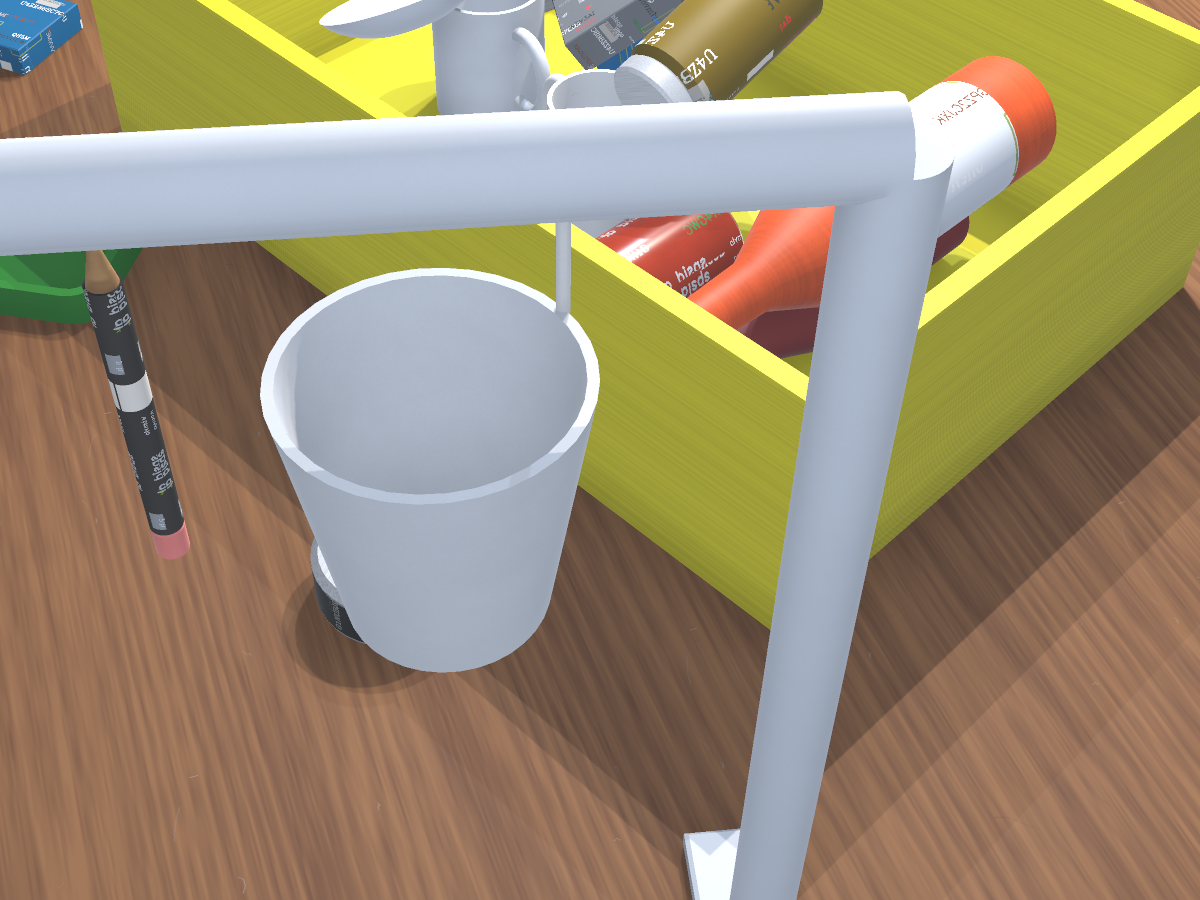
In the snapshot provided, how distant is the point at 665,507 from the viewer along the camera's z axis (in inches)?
34.35

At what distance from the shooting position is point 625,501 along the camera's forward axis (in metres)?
0.900

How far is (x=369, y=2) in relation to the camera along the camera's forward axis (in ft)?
3.606

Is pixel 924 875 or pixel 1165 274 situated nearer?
pixel 924 875

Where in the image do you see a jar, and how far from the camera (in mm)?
(710, 49), 962 mm

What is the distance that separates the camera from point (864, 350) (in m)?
0.417

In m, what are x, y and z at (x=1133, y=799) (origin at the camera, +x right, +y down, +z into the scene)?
(0.259, 0.169, 0.794)

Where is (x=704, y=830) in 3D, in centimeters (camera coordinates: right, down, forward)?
(5.0, 18.1, 77.8)

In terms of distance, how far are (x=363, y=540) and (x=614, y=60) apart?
2.683 ft

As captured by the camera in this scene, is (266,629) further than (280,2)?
No

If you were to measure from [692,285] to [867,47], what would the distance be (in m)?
0.267

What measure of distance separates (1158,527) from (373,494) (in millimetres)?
657

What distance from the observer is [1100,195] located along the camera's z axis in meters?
0.854

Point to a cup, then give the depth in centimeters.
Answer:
[435, 425], 44.8 centimeters

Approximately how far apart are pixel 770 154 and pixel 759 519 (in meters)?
0.456

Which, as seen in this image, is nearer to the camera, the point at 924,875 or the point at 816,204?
the point at 816,204

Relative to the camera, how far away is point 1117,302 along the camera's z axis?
972 mm

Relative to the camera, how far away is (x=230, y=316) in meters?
1.021

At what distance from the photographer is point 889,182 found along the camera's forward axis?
0.377 metres
